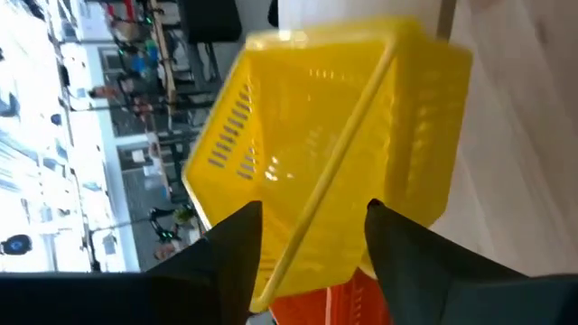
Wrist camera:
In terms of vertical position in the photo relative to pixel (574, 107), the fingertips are further down.
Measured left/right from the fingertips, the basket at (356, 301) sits 2.9 centimeters to the right.
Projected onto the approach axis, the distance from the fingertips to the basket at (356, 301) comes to 4.0 centimeters.
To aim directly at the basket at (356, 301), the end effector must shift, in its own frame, down.
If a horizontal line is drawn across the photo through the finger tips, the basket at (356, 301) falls below it.
